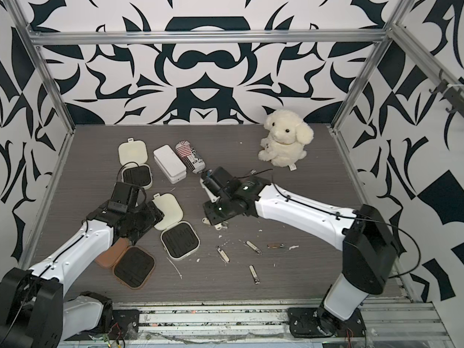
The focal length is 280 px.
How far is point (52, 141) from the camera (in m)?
1.12
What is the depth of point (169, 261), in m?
0.87
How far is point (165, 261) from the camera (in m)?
0.86
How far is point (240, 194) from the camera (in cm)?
61.3
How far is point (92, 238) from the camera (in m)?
0.56
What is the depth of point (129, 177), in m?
1.05
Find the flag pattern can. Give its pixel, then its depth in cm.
(196, 163), 106.2 cm
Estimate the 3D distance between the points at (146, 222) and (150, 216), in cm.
2.1
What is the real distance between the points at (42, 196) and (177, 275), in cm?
60.7
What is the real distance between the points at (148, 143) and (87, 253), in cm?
65.0
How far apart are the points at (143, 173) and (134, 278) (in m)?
0.37
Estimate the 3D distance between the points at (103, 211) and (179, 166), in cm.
42.9
